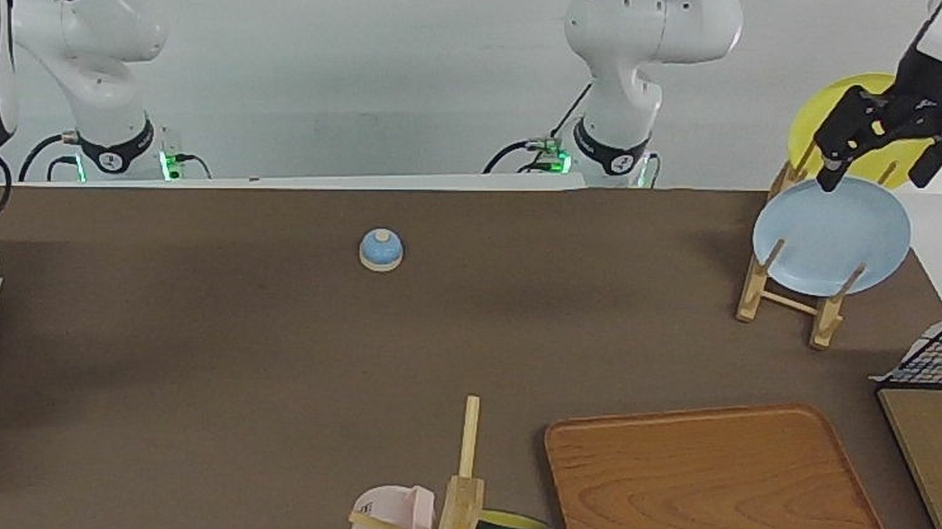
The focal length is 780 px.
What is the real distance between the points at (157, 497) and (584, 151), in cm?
88.8
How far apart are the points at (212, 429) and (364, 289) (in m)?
0.303
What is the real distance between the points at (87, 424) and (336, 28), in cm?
109.3
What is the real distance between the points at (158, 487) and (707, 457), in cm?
67.8
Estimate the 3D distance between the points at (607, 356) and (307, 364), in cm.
40.9
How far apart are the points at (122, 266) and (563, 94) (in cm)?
118.1
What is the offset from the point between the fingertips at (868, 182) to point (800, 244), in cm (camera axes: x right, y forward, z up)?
12.7, 34.2, -1.7
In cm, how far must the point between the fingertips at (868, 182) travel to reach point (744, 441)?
37.2
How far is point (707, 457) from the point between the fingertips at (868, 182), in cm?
37.9
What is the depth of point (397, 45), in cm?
174.2
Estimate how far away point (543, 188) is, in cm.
125.7
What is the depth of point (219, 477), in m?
0.954
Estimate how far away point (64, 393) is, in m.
1.018
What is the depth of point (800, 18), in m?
1.726
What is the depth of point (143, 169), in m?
1.313
